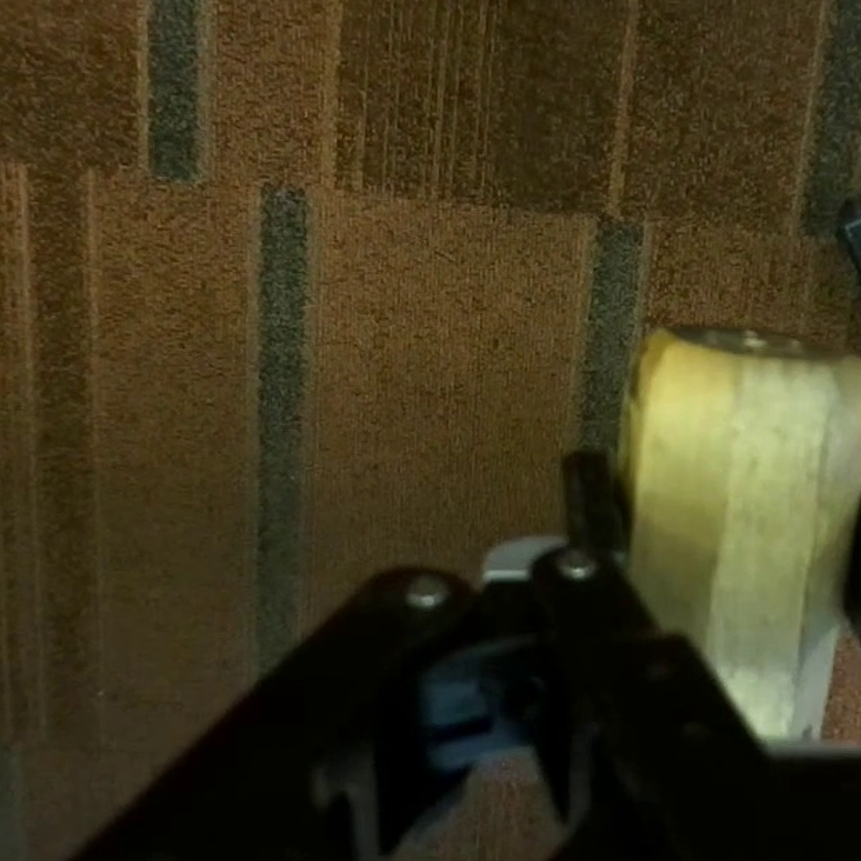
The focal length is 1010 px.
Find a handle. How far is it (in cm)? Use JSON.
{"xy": [752, 446], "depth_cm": 13.9}
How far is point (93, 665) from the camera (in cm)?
112.7
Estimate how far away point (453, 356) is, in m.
1.035
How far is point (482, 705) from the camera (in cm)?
11.9
